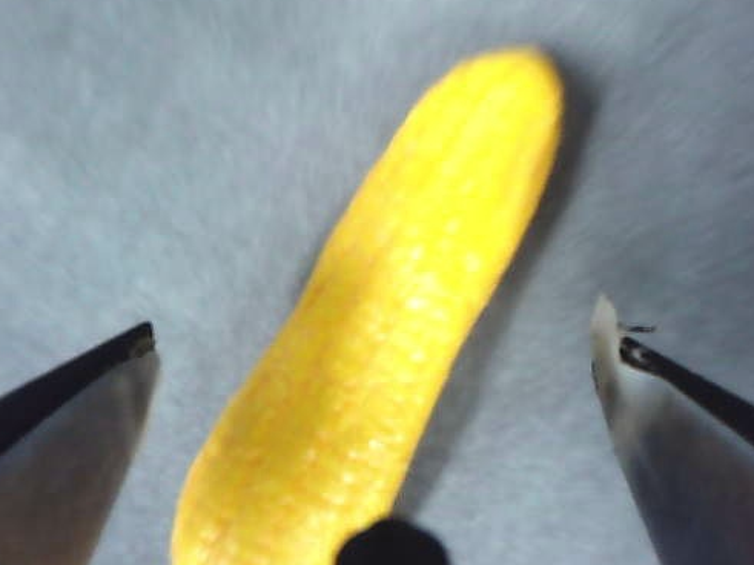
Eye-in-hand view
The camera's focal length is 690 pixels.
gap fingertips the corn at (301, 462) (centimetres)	2.7
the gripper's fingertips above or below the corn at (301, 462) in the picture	above
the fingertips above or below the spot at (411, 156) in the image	below
